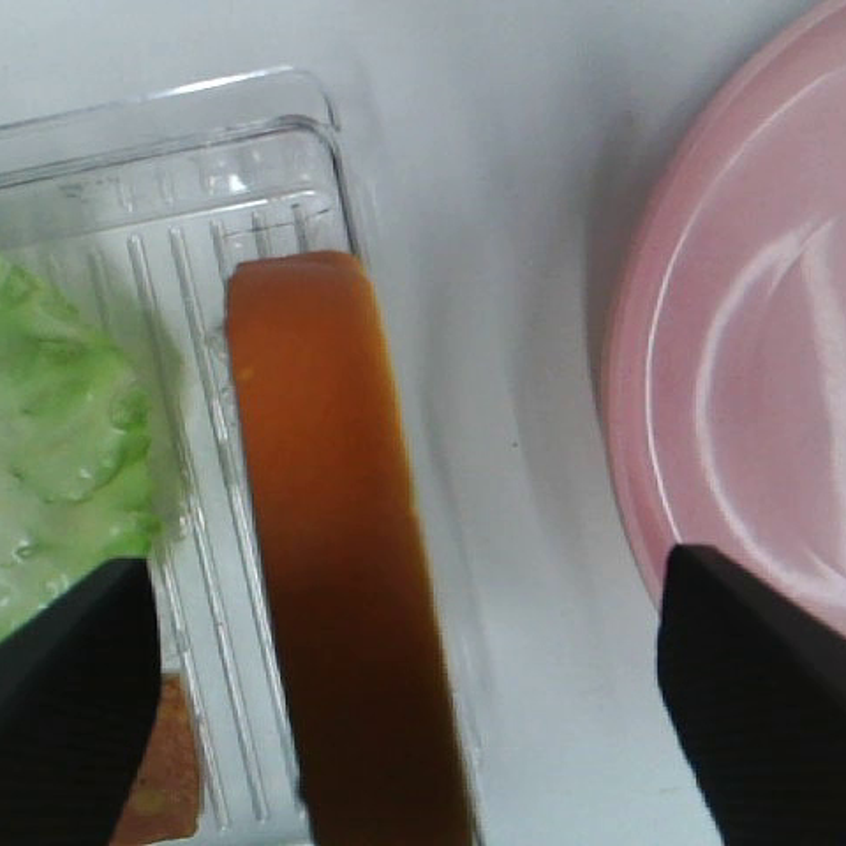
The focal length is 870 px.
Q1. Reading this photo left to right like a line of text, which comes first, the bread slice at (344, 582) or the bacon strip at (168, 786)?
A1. The bacon strip.

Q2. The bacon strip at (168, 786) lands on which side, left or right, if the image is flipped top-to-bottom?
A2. Left.

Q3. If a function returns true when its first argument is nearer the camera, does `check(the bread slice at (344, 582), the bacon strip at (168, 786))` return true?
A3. Yes.

